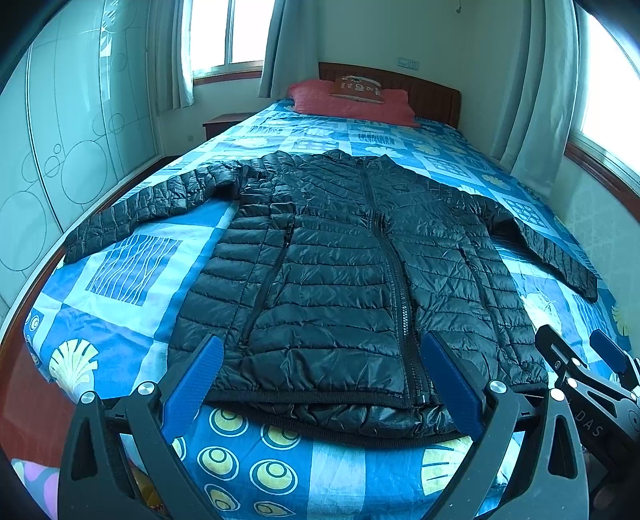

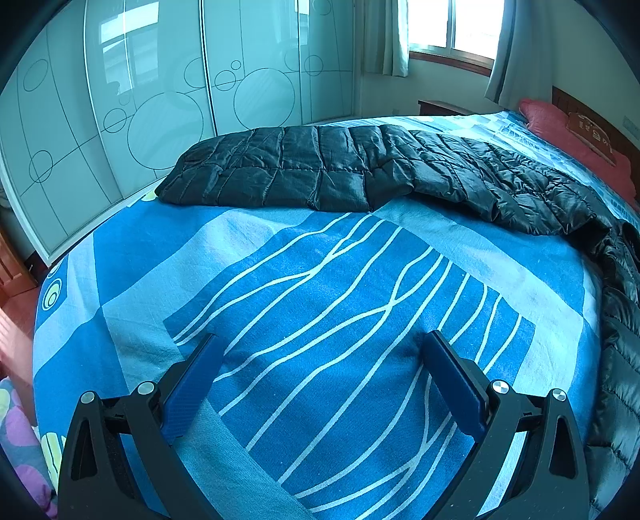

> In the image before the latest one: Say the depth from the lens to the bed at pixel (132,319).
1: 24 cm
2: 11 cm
1: 24 cm
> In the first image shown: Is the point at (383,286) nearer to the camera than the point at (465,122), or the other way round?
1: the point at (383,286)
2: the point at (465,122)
1: the point at (383,286)
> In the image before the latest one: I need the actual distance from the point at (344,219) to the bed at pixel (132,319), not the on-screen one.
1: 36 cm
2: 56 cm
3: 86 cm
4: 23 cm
1: 36 cm
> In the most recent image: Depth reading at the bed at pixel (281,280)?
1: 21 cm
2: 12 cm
2: 12 cm
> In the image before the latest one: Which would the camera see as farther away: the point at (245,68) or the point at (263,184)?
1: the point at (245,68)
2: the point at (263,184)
1: the point at (245,68)
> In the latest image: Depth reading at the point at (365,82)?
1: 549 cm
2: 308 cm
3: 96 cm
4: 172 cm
4: 172 cm
